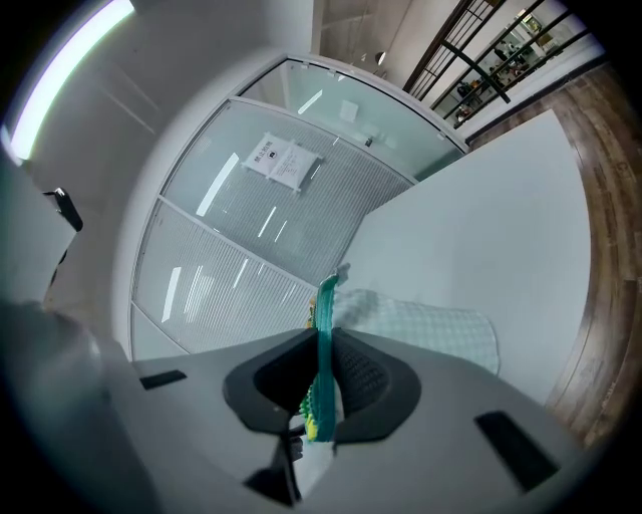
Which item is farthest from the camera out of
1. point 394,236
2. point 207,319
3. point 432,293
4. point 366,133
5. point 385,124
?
point 366,133

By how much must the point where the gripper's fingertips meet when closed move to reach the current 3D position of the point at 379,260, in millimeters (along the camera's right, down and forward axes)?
(192, -29, 386)

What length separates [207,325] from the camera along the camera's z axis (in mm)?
938

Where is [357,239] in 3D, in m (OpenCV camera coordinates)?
(0.201, -0.086, 0.913)

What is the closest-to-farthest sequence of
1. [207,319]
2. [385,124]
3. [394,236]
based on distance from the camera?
[394,236], [207,319], [385,124]

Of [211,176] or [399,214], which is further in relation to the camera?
[211,176]

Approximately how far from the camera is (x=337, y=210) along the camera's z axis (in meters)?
1.031

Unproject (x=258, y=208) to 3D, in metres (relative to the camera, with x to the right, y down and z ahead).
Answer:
(-0.465, -0.316, 0.984)

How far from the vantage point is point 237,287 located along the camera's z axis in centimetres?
96.2

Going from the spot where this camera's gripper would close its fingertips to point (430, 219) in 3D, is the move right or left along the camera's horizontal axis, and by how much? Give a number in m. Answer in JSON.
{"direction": "right", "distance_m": 0.270}

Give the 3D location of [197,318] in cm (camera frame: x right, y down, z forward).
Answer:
(-101.0, 51.7, 93.1)

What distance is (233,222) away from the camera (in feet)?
3.182

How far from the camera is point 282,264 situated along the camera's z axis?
39.53 inches

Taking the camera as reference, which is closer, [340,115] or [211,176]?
[211,176]

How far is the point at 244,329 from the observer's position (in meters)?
0.962

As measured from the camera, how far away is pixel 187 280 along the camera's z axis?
92.4cm

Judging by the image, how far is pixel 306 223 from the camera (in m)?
1.015

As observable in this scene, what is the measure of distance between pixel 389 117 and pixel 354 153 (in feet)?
3.164

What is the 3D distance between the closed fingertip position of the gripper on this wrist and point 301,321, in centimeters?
99.9

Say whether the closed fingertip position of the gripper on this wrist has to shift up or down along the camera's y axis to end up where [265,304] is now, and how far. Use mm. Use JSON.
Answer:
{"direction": "down", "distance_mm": 302}

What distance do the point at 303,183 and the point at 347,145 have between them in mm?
483

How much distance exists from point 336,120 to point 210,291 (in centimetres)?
237.4

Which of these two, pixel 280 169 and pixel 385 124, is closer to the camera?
pixel 280 169

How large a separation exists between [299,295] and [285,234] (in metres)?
0.428

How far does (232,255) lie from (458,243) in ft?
3.793

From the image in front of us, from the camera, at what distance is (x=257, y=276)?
3.201 ft

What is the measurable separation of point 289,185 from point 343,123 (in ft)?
4.885
